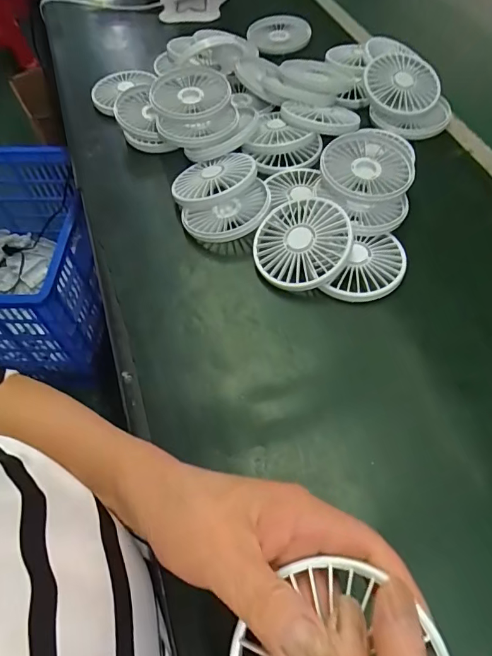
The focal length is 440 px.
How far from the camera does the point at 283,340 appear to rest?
362mm

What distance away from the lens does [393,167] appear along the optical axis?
1.421ft

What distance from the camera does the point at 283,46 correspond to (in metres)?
0.639

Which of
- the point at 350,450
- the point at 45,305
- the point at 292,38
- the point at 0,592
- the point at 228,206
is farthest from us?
the point at 45,305

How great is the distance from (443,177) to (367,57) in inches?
8.06

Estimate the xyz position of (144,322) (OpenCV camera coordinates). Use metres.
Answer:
(-0.087, -0.005, 0.378)

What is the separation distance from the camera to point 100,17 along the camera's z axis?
70.7 cm

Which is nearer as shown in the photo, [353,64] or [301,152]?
[301,152]

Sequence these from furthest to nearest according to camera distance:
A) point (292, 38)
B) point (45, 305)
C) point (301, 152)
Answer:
point (45, 305)
point (292, 38)
point (301, 152)

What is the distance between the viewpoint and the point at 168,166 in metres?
0.493

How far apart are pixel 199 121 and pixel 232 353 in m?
0.281

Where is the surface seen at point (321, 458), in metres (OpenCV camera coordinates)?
(0.052, 0.090, 0.306)

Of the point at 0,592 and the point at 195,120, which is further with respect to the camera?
the point at 195,120

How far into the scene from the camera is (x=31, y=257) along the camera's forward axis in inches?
46.57

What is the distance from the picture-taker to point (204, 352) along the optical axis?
35.9cm

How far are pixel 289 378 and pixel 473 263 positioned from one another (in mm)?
209

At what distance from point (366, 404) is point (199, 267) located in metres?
0.198

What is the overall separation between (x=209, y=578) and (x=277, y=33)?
2.419 ft

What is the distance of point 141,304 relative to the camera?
0.389 metres

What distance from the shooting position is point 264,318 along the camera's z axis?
0.378m

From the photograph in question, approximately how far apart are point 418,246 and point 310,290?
0.373 ft

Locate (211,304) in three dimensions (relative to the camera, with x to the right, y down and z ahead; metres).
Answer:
(-0.030, -0.021, 0.386)
